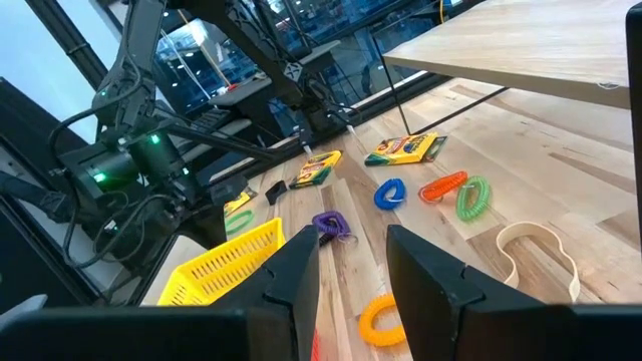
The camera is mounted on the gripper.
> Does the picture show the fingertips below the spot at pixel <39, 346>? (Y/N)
N
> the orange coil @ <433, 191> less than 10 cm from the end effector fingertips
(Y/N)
N
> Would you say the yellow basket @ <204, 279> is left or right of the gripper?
left
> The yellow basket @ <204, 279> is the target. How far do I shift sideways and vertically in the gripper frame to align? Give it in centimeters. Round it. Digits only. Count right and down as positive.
[-17, 20]
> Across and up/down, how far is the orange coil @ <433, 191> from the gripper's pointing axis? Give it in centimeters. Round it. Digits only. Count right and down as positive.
[11, 9]
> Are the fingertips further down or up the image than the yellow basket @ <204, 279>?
up
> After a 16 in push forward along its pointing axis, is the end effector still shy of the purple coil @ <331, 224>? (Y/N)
N
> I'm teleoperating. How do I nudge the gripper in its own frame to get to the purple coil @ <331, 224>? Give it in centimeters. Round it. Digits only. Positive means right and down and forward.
[-1, 14, 28]
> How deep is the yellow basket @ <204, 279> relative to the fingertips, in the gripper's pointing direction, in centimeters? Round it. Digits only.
24
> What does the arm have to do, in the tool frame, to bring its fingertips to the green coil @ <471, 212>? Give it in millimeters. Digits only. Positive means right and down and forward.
[131, 87, 199]
